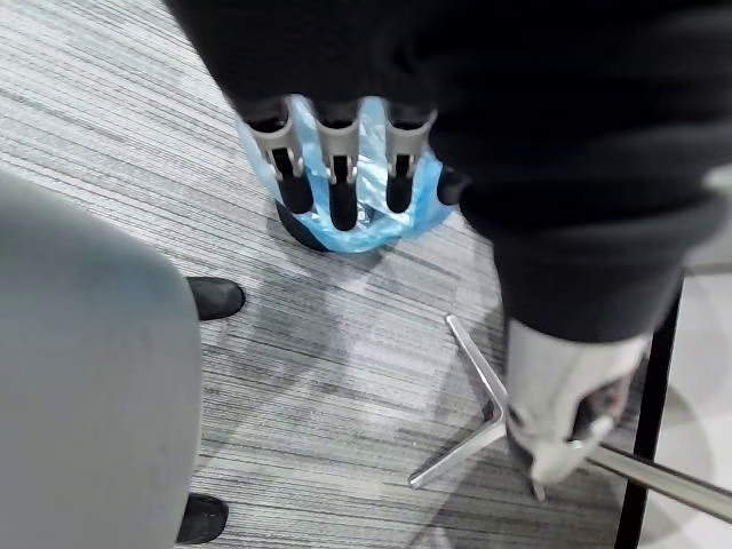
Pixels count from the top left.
Out of the point at <452, 142> and the point at <26, 368>, closest to the camera is the point at <452, 142>.
The depth of the point at <56, 174> is 47.0 cm.
Of the point at <52, 413> and the point at <561, 499>, the more distant from the viewpoint is the point at <561, 499>.
The camera's distance to the point at <161, 351> comes out to 16.7 cm.
